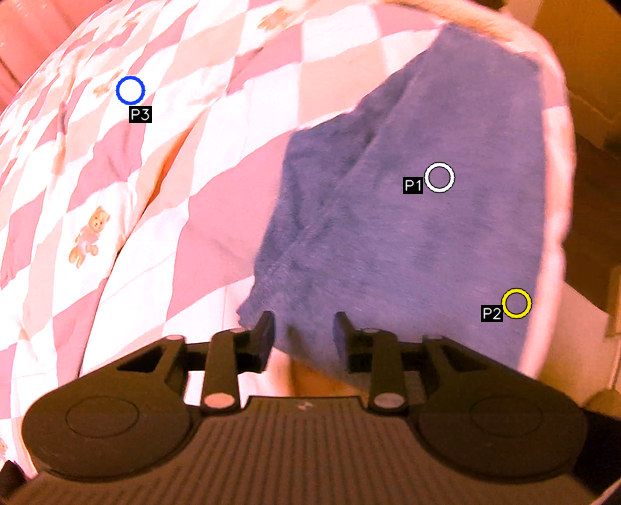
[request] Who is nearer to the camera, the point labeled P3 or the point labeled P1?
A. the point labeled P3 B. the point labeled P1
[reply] B. the point labeled P1
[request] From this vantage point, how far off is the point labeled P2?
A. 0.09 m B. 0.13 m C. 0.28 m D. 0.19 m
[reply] D. 0.19 m
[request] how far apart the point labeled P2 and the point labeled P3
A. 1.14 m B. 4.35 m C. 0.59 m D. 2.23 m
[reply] C. 0.59 m
